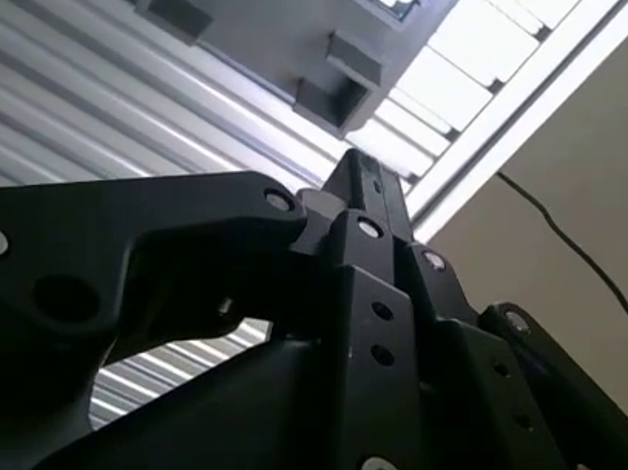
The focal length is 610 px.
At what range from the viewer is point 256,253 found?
105 mm

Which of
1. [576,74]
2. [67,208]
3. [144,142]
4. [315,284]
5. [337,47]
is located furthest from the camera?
[144,142]

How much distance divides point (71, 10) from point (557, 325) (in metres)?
1.443

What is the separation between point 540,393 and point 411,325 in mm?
31

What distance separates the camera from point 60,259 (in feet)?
0.246

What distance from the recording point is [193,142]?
396mm

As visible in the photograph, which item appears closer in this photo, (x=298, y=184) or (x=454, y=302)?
(x=454, y=302)

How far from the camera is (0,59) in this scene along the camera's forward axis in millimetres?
373

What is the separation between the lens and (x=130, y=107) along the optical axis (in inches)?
15.14

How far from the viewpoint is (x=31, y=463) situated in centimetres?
6.4

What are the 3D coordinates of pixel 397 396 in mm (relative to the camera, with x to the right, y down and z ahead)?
(10, 20, 75)

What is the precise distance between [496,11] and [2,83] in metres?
0.302

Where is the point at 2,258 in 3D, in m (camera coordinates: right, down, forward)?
(-0.035, 0.003, 0.071)

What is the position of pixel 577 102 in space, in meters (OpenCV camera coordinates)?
(0.528, -0.265, 1.180)

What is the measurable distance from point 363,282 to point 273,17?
0.277m

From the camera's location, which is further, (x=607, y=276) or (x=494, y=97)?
(x=607, y=276)

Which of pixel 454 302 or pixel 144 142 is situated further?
pixel 144 142

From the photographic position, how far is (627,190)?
1281 millimetres

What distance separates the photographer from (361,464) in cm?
6.4

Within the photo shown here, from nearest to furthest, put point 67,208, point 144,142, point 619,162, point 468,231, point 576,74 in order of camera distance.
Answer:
point 67,208 < point 576,74 < point 144,142 < point 619,162 < point 468,231

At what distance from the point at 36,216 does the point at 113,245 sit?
0.010m

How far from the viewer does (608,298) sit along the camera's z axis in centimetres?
146.0
